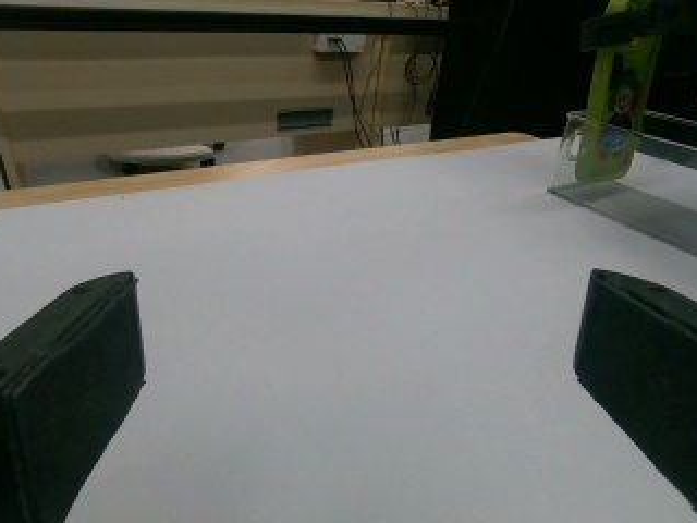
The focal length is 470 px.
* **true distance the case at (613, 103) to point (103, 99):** 1243 mm.
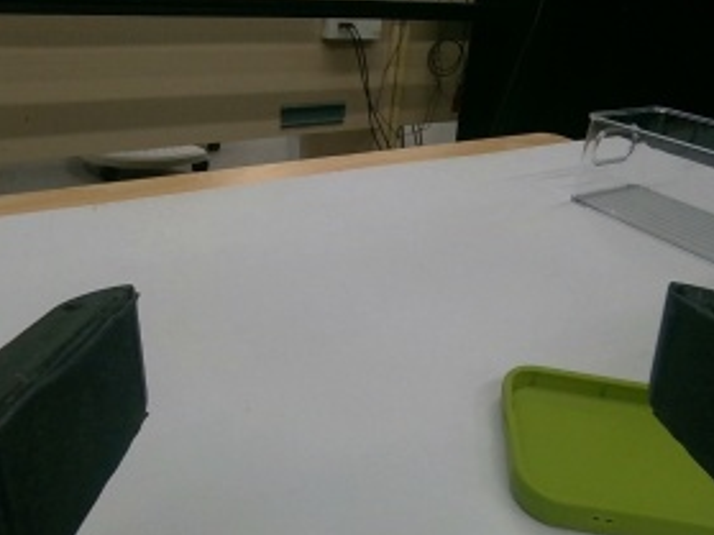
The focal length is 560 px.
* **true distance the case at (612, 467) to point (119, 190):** 418 mm.
